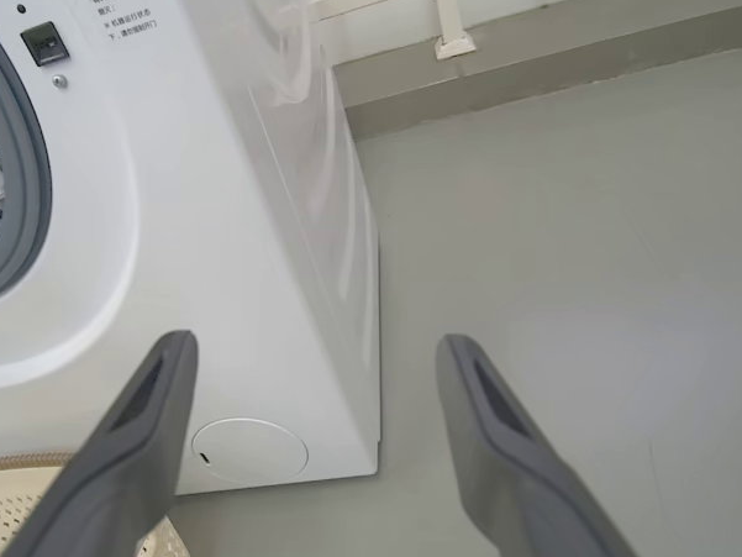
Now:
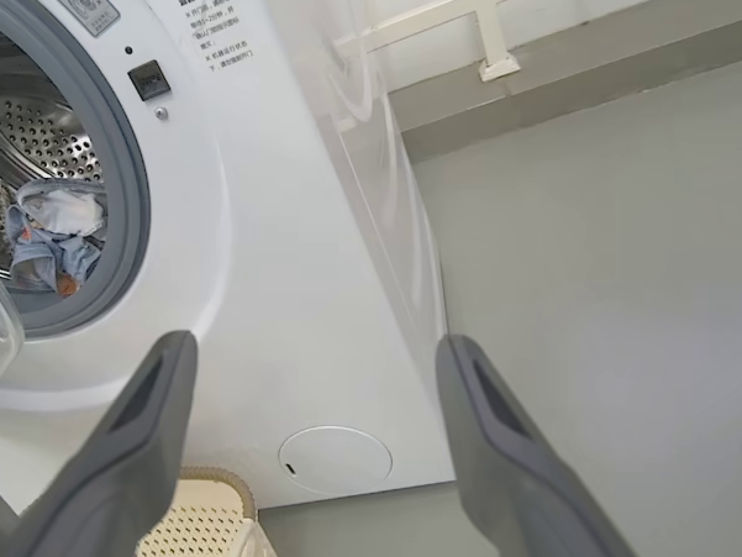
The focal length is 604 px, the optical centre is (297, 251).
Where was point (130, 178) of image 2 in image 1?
[26, 149]
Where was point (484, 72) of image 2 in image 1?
[439, 49]
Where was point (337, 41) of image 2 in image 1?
[270, 11]
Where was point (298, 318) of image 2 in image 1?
[207, 307]
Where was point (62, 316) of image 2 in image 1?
out of view
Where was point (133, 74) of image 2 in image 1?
[27, 36]
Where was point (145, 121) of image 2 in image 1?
[41, 88]
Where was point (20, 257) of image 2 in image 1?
out of view
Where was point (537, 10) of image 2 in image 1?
out of view
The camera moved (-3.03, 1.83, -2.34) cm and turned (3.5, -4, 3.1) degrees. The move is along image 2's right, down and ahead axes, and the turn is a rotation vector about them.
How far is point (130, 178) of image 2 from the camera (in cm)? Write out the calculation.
Match in image 1: (26, 149)
Lens distortion: small
Without the rotation = (26, 149) rotated by (-3.5, 4, -3.1) degrees = (73, 202)
Parallax in x = 73 - 130 = -57 px
Pixels from centre = 73 - 297 = -224 px
Depth = (focal length * move right - pixels from centre * move ahead) / parallax = (604 * (-3.03) - (-224) * (-2.34)) / (-57) = (-1830.12 - 524.16) / (-57) = -2354.28 / (-57) = 41.3 cm
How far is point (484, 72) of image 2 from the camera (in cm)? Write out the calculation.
Match in image 1: (439, 49)
Lens distortion: small
Without the rotation = (439, 49) rotated by (-3.5, 4, -3.1) degrees = (471, 78)
Parallax in x = 471 - 484 = -13 px
Pixels from centre = 471 - 297 = 174 px
Depth = (focal length * move right - pixels from centre * move ahead) / parallax = (604 * (-3.03) - 174 * (-2.34)) / (-13) = (-1830.12 - (-407.16)) / (-13) = -1422.96 / (-13) = 109.5 cm
